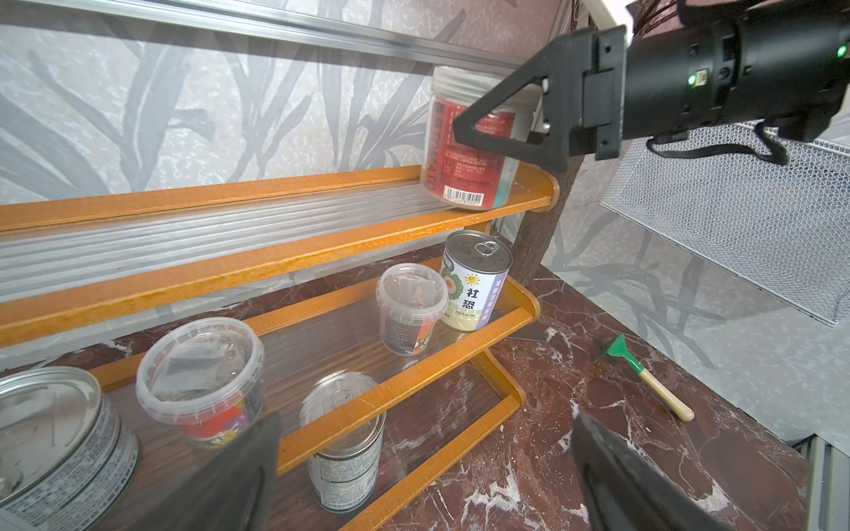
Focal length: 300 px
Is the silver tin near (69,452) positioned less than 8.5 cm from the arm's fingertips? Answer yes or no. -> no
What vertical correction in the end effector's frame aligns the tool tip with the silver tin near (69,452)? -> down by 6.3 cm
